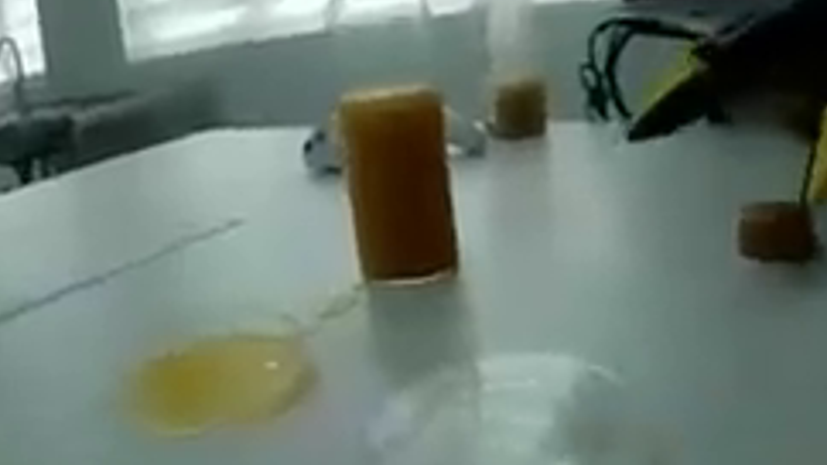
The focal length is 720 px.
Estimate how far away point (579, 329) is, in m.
0.362
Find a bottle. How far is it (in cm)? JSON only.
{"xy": [391, 117], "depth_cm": 43.1}
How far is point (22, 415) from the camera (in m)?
0.323
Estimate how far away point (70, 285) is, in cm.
52.5
